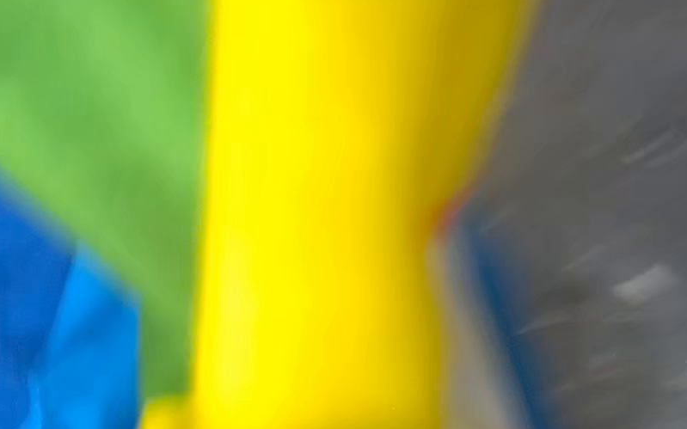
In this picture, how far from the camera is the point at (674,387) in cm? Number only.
23.0
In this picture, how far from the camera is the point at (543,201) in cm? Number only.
23.7
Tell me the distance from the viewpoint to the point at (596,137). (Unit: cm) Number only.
23.9
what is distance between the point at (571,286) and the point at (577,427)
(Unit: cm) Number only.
4.7
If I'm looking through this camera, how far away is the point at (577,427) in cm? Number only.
22.8
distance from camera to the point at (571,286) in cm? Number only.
23.4
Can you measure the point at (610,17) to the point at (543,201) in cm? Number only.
6.7
